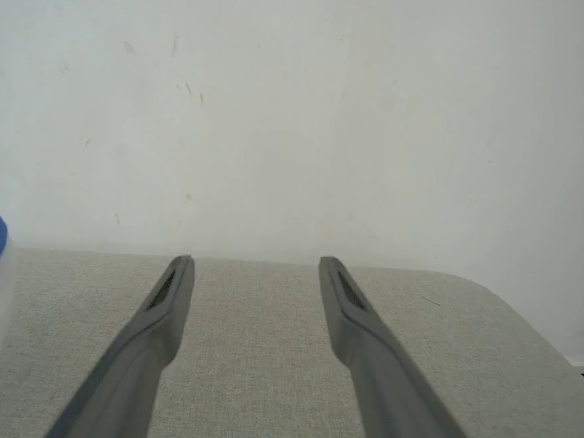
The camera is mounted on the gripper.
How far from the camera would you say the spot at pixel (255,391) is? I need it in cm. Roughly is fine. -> Approximately 24 cm.
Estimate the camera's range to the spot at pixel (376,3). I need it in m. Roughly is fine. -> It's roughly 0.43 m from the lens.
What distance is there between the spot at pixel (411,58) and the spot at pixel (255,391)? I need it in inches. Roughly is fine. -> Close to 17 in.
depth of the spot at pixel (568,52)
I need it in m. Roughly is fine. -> 0.47 m.
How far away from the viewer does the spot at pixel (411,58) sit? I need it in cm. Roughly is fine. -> Looks like 45 cm.
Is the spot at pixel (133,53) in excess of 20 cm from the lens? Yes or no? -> Yes.
